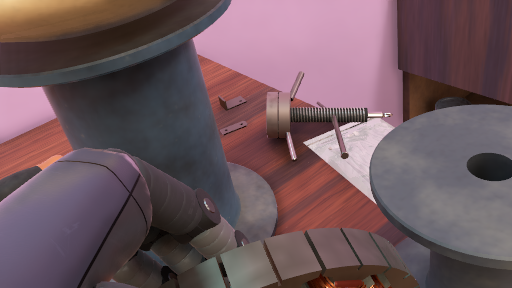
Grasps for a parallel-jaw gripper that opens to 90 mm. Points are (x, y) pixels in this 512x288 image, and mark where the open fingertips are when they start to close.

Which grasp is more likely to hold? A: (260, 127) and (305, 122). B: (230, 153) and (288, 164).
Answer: A

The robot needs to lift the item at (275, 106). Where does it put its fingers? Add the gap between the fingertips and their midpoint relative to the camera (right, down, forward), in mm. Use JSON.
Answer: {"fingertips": [[256, 137], [305, 131]], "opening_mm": 44, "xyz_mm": [22, -9, 427]}

